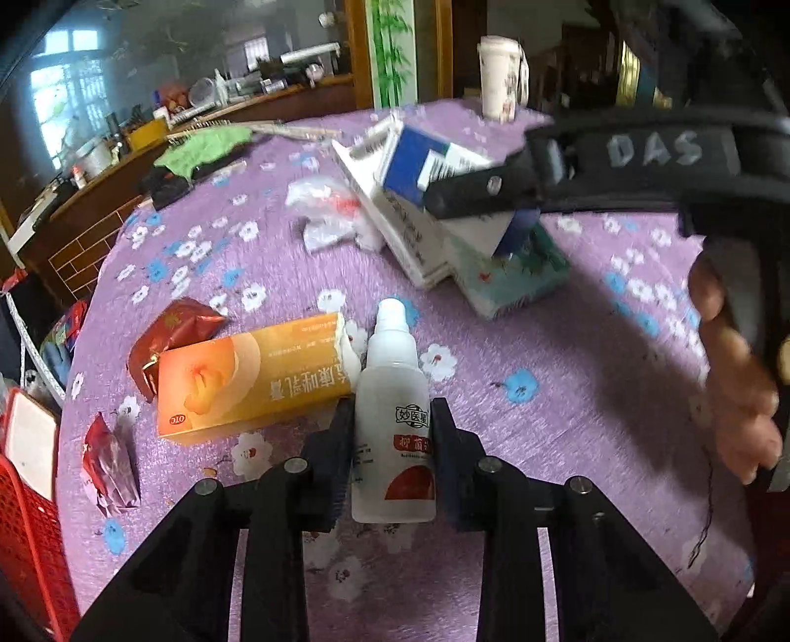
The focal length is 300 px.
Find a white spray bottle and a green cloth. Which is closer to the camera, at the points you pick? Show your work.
White spray bottle: at (393, 487), depth: about 9.0 cm
Green cloth: at (207, 145), depth: about 33.9 cm
Comparison: 9.0 < 33.9
Closer to the camera: white spray bottle
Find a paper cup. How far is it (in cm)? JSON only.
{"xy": [506, 92], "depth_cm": 42.9}
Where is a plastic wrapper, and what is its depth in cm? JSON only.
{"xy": [187, 322], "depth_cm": 14.6}
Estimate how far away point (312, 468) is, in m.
0.078
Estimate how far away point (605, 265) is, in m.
0.195
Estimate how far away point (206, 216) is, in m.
0.278
